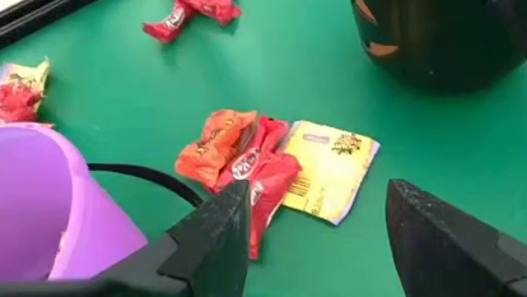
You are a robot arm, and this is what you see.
am i left of the yellow candy packet @ x=335, y=152
Reply YES or NO.
Answer: YES
How far must the jaws travel forward to reach the level of the yellow candy packet @ x=335, y=152? Tell me briefly.
Answer: 21.1 cm.
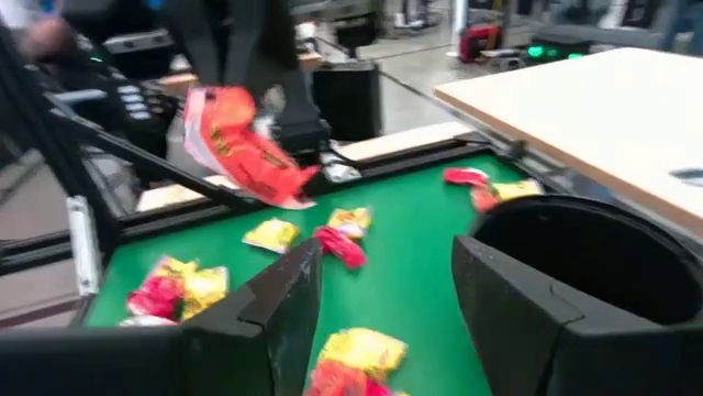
am i left of the yellow candy @ x=349, y=221
Reply YES or NO.
Answer: NO
How far must the jaws travel forward to reach the level of the yellow candy @ x=349, y=221? Tell me briefly.
Answer: 41.2 cm.
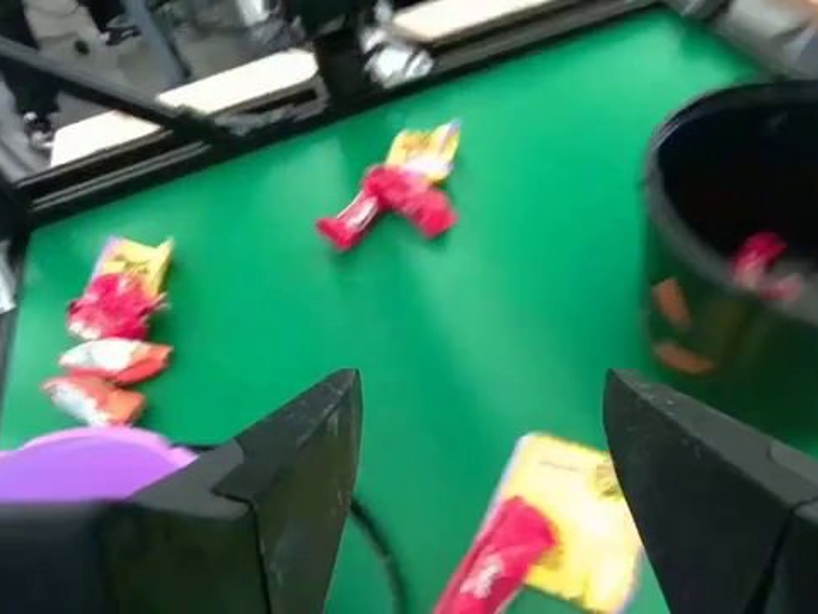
am i left of the shiny red crinkled candy wrapper @ x=113, y=309
Reply YES or NO.
Answer: NO
How far must the jaws travel forward to reach the level of the shiny red crinkled candy wrapper @ x=113, y=309? Tell me briefly.
Answer: 30.4 cm.
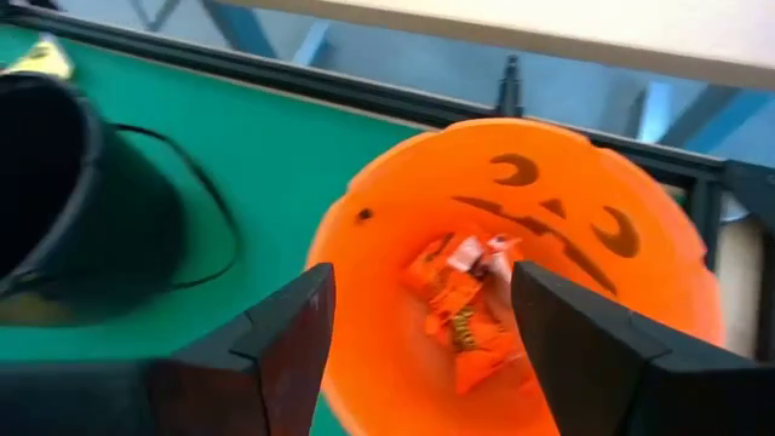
am i left of the black bucket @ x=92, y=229
Reply YES or NO.
Answer: NO
How far must the jaws travel forward to reach the level of the black bucket? Tell me briefly.
Answer: 12.3 cm.
